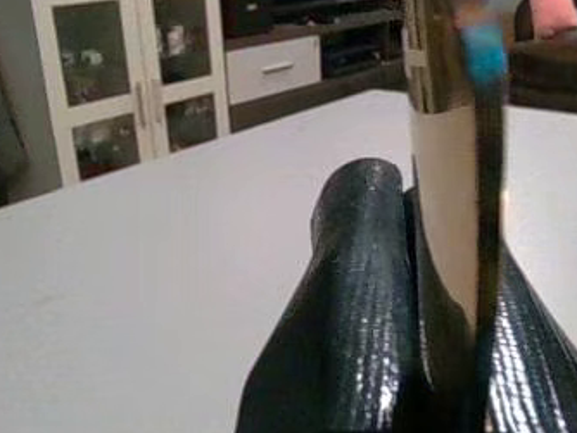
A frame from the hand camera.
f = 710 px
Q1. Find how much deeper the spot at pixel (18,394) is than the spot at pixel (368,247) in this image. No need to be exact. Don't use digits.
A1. thirty-six centimetres

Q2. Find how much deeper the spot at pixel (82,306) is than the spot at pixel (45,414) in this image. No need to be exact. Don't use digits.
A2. twelve centimetres

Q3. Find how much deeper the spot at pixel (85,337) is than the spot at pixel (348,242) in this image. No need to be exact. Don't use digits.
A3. forty-one centimetres

